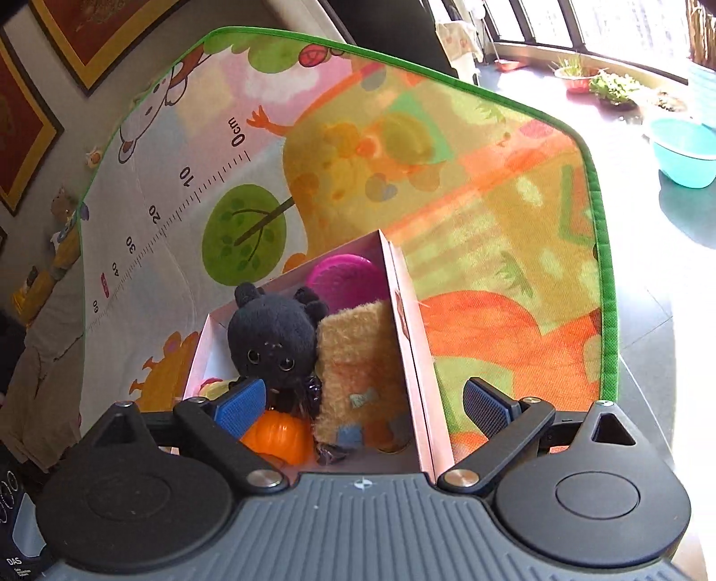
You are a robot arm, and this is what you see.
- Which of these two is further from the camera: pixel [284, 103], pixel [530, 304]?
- Pixel [284, 103] lies farther out.
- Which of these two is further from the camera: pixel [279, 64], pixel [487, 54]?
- Pixel [487, 54] lies farther out.
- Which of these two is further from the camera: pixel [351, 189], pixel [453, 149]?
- Pixel [351, 189] lies farther out.
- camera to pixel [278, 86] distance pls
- It's 37.7 centimetres away.
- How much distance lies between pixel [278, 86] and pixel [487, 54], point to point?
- Around 313.5 centimetres, point to point.
